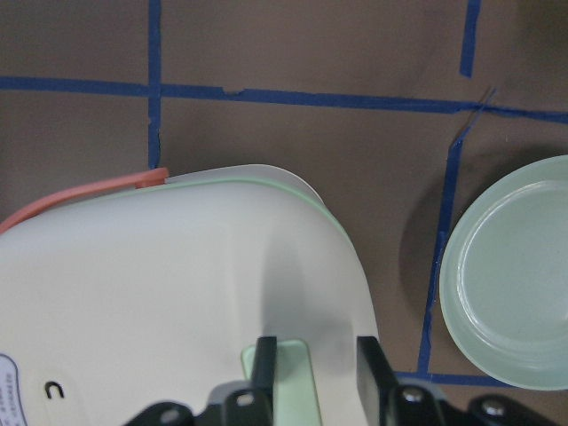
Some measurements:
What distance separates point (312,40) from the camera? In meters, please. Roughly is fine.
0.32 m

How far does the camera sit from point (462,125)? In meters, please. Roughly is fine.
0.33 m

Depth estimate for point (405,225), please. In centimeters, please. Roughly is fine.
35 cm

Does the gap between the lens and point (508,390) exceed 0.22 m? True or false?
true

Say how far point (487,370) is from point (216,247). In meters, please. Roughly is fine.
0.29 m

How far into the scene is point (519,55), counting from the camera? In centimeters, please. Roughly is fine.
32 cm

